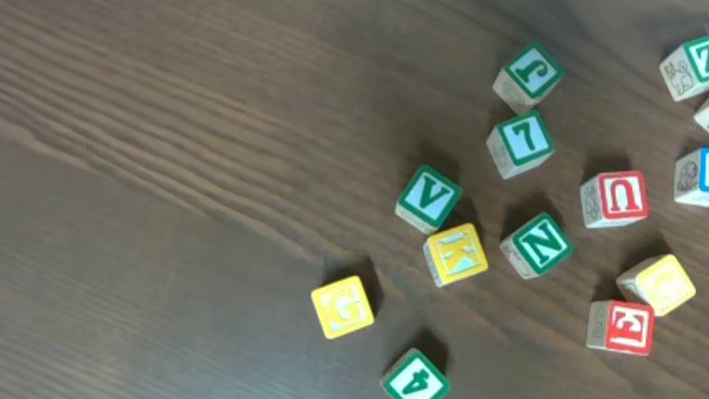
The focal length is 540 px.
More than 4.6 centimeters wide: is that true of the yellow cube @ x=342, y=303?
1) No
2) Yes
1)

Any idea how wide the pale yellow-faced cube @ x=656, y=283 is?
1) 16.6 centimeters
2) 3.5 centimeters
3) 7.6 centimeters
2)

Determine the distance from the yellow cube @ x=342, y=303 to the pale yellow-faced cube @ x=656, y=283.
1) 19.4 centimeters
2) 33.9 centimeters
1)

